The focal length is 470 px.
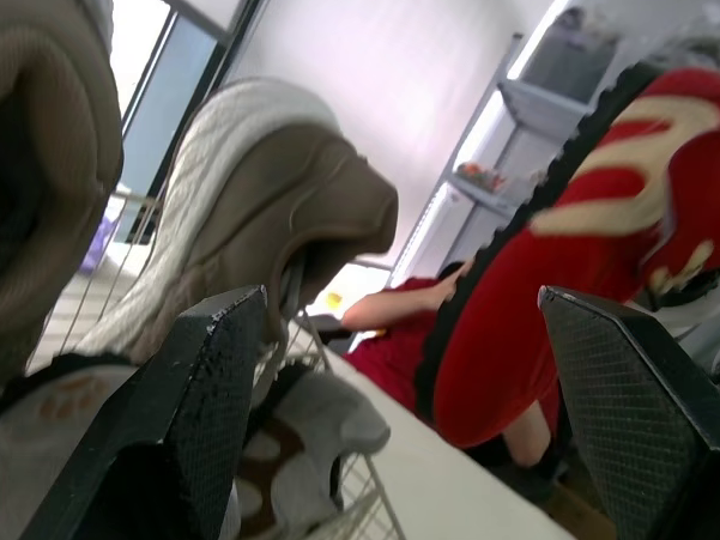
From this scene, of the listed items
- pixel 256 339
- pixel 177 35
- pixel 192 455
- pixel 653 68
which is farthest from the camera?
pixel 177 35

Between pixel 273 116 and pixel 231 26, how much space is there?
3.085 feet

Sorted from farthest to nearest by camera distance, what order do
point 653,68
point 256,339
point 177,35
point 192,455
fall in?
1. point 177,35
2. point 653,68
3. point 256,339
4. point 192,455

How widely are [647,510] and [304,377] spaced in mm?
206

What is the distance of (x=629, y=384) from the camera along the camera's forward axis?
7.2 centimetres

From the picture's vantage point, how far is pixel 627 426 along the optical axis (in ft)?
0.24

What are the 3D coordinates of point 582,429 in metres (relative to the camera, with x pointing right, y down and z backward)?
(0.040, 0.029, -0.085)

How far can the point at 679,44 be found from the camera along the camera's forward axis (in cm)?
127.4

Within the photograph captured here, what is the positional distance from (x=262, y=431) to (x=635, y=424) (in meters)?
0.20

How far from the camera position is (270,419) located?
241 mm

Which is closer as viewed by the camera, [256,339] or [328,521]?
[256,339]

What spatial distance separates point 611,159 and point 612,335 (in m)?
0.13

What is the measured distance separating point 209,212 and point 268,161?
0.04 metres

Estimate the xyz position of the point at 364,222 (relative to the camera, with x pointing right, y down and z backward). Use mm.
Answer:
(2, -21, -207)

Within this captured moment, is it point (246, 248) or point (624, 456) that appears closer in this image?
point (624, 456)

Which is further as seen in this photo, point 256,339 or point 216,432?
point 256,339

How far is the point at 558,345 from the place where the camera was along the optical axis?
3.88 inches

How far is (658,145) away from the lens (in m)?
0.17

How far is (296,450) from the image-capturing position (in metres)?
0.23

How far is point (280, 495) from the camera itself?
0.22 meters

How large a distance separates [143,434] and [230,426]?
0.075ft

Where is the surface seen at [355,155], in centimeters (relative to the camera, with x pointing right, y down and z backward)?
(-0.2, -5.5, -22.6)

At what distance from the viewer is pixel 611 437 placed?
0.08 meters
